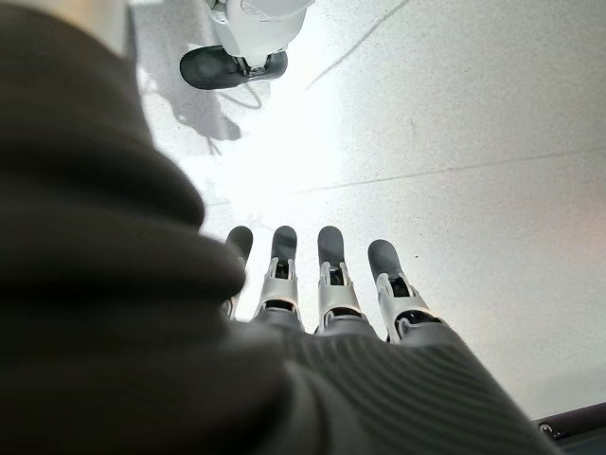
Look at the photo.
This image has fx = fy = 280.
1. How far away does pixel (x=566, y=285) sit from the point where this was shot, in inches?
24.6 inches
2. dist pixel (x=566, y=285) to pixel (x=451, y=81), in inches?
21.0 inches
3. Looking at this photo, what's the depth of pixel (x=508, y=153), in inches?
21.4 inches
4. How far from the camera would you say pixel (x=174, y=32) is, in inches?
19.6 inches
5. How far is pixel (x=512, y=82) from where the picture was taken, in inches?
20.1 inches
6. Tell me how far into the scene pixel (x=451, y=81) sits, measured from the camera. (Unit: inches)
20.2 inches
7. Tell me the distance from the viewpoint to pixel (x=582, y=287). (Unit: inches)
24.7 inches
